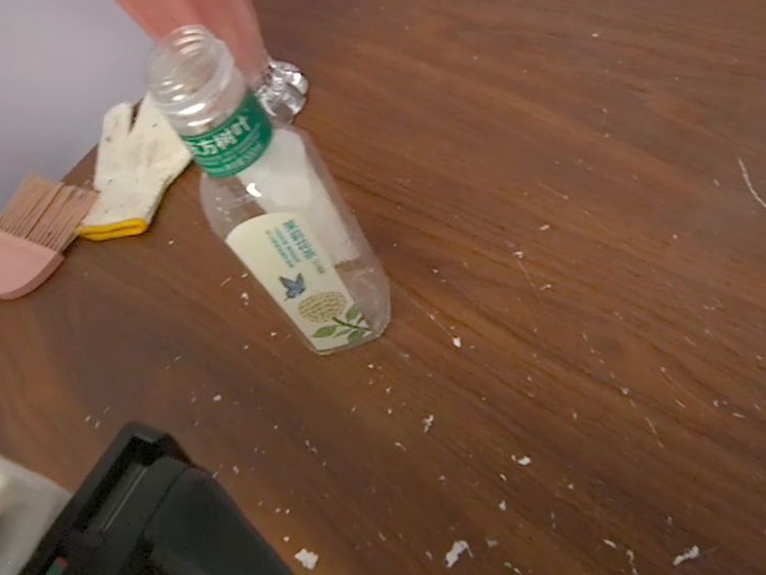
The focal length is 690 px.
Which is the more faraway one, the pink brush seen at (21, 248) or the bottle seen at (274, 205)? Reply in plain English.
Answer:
In terms of distance to the camera, between the pink brush seen at (21, 248) and the bottle seen at (274, 205) the larger belongs to the pink brush.
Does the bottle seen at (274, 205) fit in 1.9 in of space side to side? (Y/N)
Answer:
N.
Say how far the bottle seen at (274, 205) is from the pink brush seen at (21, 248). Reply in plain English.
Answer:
The straight-line distance between the bottle seen at (274, 205) and the pink brush seen at (21, 248) is 368 mm.
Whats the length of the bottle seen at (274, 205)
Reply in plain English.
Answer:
In the real world, the longest dimension of the bottle seen at (274, 205) is about 202 mm.
